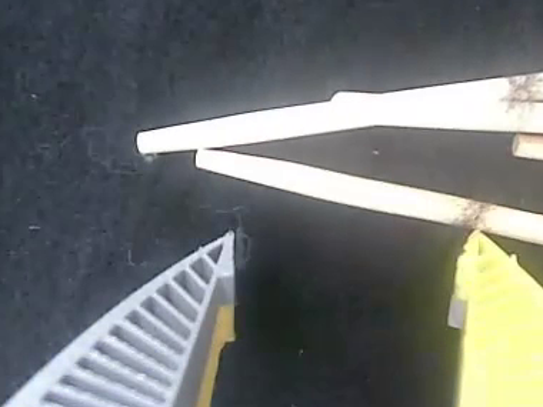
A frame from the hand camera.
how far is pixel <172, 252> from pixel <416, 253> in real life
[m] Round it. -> I'd say 0.04 metres.
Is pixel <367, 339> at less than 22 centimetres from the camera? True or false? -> True
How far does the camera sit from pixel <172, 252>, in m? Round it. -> Maybe 0.11 metres.
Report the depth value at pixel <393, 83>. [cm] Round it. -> 11 centimetres or so.
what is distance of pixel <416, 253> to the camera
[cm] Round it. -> It's roughly 11 centimetres from the lens.
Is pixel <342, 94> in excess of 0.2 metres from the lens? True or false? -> False
